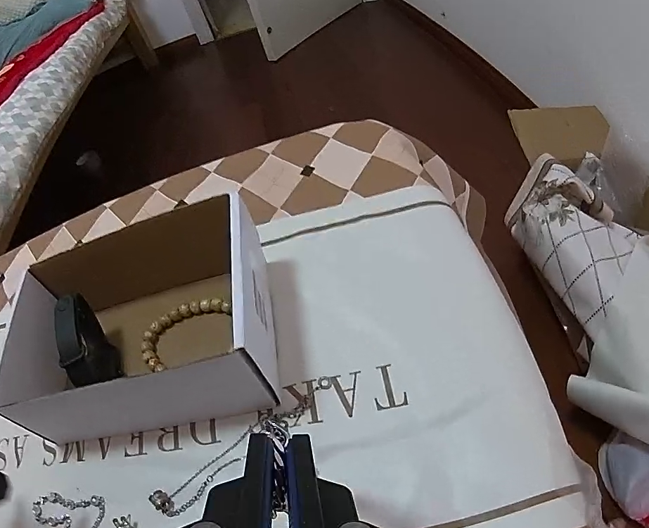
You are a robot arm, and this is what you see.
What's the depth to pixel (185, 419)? 245 millimetres
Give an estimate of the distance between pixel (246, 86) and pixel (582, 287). 1369 millimetres
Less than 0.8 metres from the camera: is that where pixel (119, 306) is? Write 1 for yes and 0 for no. 1
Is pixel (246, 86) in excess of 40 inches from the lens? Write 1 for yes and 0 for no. 1
